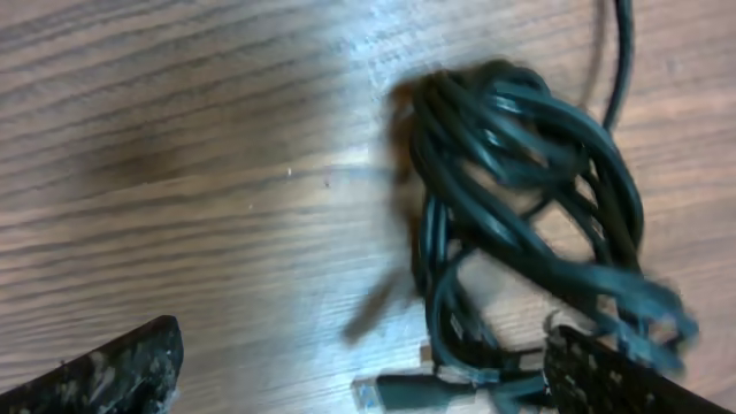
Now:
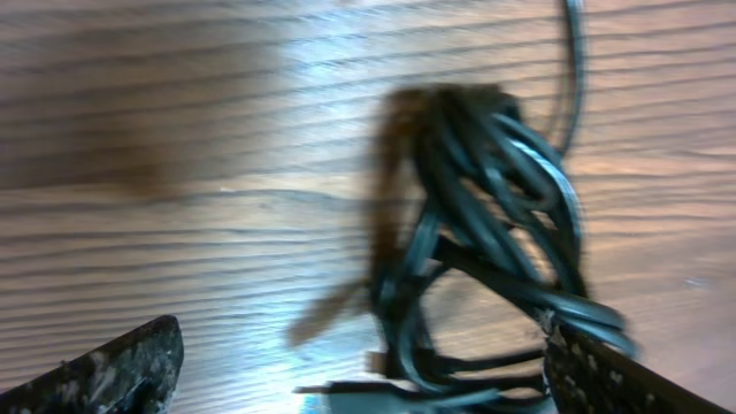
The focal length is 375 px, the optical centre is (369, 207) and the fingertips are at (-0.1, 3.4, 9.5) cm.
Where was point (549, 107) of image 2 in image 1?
[587, 57]
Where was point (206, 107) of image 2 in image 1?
[266, 96]
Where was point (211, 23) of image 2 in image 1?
[261, 18]
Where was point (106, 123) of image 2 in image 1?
[185, 122]
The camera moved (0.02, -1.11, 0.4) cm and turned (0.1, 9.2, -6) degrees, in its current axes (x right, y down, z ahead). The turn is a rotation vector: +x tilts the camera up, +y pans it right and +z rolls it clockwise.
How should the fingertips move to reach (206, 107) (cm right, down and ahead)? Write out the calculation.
Same point in image 1: (266, 96)
Lens distortion: small
Corrected for the turn = (266, 96) rotated by (-0.1, -9.2, 6) degrees = (211, 76)
Shift in y = 76 − 107 = -31 px
Pixels from centre = 76 − 207 = -131 px
Depth = (focal length × move down − pixels from centre × move ahead) ÷ shift = (375 × (-1.11) − (-131) × 0.4) ÷ (-31) = (-416.25 − (-52.4)) ÷ (-31) = -363.85 ÷ (-31) = 11.7 cm
Right of the camera = (x − centre x) × depth ÷ focal length = (206 − 369) × 11.7 ÷ 375 = -5.1 cm
Down from the camera = (y − centre y) × depth ÷ focal length = (107 − 207) × 11.7 ÷ 375 = -3.1 cm
Offset = (right, down, depth) − fingertips = (-5.1, -3.1, 11.7) − (-0.1, 3.4, 9.5) = (-5.0, -6.5, 2.2) cm
Would closing now pinch that exact spot? no
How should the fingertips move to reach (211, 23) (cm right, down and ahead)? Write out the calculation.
Same point in image 1: (261, 18)
Lens distortion: small
Corrected for the turn = (261, 18) rotated by (-0.1, -9.2, 6) degrees = (214, -6)
Shift in y = -6 − 23 = -29 px
Pixels from centre = -6 − 207 = -213 px
Depth = (focal length × move down − pixels from centre × move ahead) ÷ shift = (375 × (-1.11) − (-213) × 0.4) ÷ (-29) = (-416.25 − (-85.2)) ÷ (-29) = -331.05 ÷ (-29) = 11.4 cm
Right of the camera = (x − centre x) × depth ÷ focal length = (211 − 369) × 11.4 ÷ 375 = -4.8 cm
Down from the camera = (y − centre y) × depth ÷ focal length = (23 − 207) × 11.4 ÷ 375 = -5.6 cm
Offset = (right, down, depth) − fingertips = (-4.8, -5.6, 11.4) − (-0.1, 3.4, 9.5) = (-4.7, -9.0, 1.9) cm
Would closing now pinch that exact spot? no
